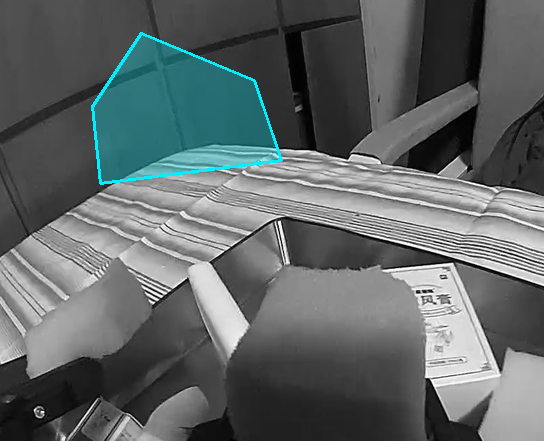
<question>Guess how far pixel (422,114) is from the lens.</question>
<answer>72.8 centimetres</answer>
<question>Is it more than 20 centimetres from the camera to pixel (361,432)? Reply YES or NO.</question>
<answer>NO</answer>
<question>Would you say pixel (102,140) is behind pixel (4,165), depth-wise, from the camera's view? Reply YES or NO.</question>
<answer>YES</answer>
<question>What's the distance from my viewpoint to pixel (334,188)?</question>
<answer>48.9 centimetres</answer>
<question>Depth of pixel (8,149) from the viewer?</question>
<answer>62.8 centimetres</answer>
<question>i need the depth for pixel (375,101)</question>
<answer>139.2 centimetres</answer>
